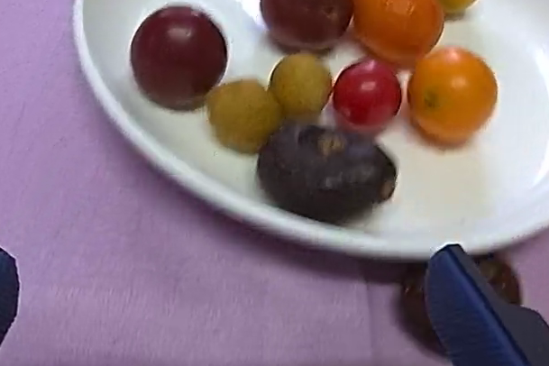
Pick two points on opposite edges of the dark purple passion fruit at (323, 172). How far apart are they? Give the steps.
Actual size ≈ 4.7 cm
Edges: (257, 156), (393, 190)
Size in the image = √((393 - 257)² + (190 - 156)²) = 140 px
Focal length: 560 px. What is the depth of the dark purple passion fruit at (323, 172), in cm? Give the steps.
Distance = focal length × actual size / size in the image = 560 × 4.7 / 140 = 18.8 cm
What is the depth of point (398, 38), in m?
0.234
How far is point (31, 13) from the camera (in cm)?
26.4
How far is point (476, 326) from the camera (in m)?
0.086
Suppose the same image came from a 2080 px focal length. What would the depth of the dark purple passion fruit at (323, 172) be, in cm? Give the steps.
Distance = focal length × actual size / size in the image = 2080 × 4.7 / 140 = 69.8 cm
